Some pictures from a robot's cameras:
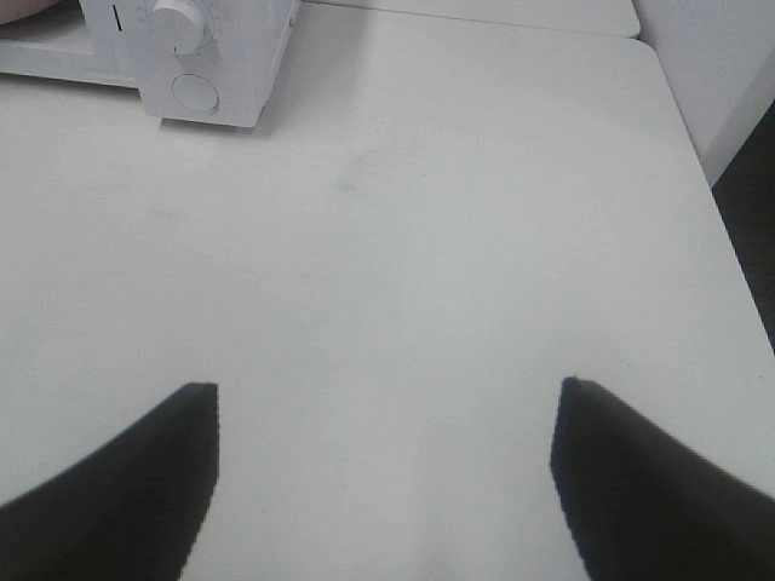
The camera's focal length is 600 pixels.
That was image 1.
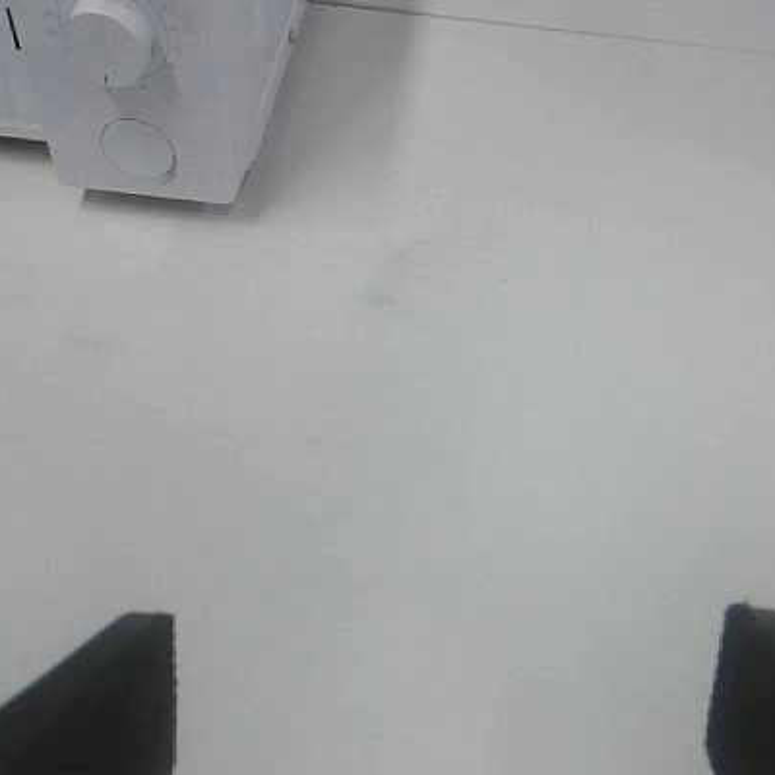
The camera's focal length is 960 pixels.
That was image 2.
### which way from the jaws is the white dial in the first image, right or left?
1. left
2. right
1

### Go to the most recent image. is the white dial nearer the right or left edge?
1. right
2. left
2

